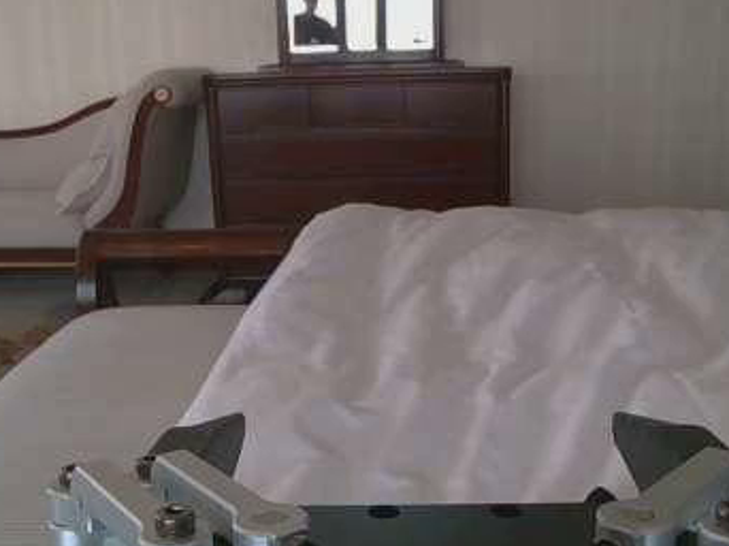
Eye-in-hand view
Work out how far the spot at (205, 299) is from the camera's viewpoint.
A) 161 cm
B) 82 cm
C) 318 cm
D) 42 cm
C
Work out how far the spot at (691, 178) is from the camera's viewpoint.
A) 367 cm
B) 209 cm
A
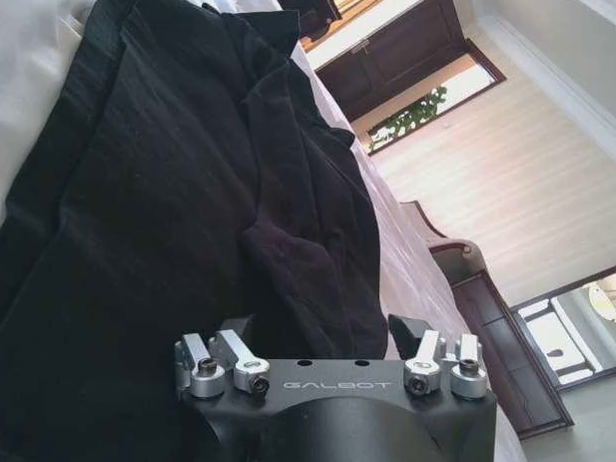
Work out how far the spot at (383, 158) is from the camera's viewpoint.
A) 259 cm
B) 472 cm
C) 78 cm
D) 142 cm
B
Work out how far the spot at (573, 28) is from the camera's viewpoint.
A) 237 cm
B) 344 cm
B
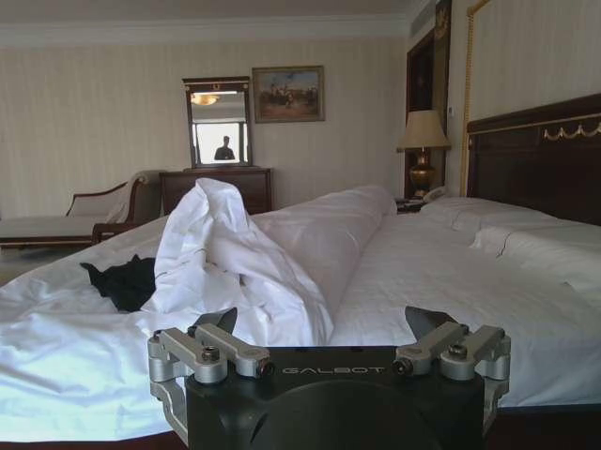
Work out how far the spot at (45, 275) is from the camera's viewpoint.
A) 76 cm
B) 112 cm
B
Work out how far the spot at (143, 96) is from the camera's viewpoint.
A) 821 cm
B) 213 cm
C) 109 cm
D) 418 cm
D
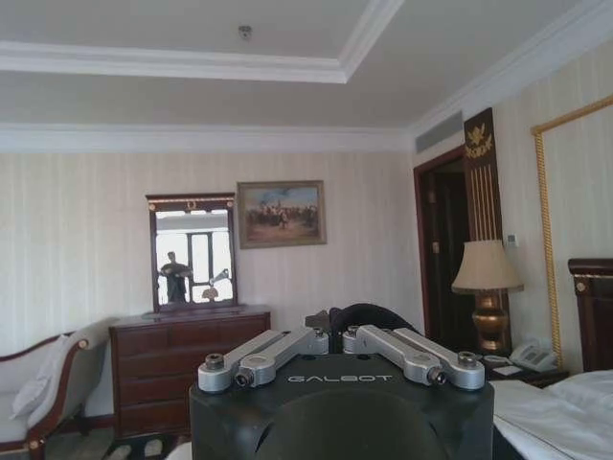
Work out how far the spot at (81, 145) is from the camera's viewpoint.
A) 316 cm
B) 517 cm
C) 193 cm
A
Work out how far the spot at (259, 148) is from the camera's viewpoint.
A) 85 cm
B) 711 cm
C) 172 cm
D) 350 cm
D
